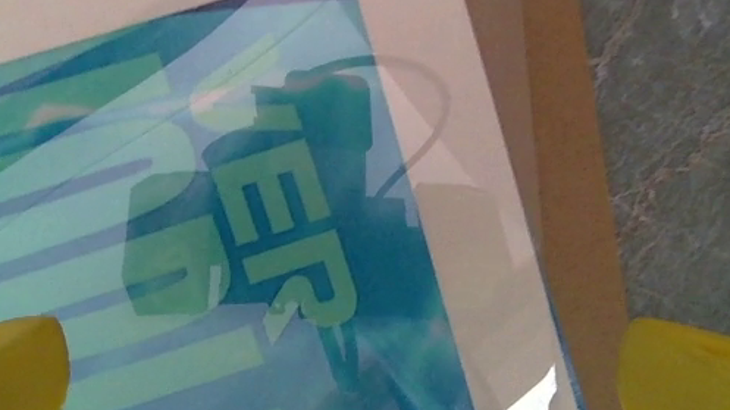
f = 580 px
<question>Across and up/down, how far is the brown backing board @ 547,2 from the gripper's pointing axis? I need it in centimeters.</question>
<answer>right 5.1 centimeters / up 3.9 centimeters</answer>
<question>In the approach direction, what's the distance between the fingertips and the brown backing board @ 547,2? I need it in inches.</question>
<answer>approx. 2.9 inches</answer>
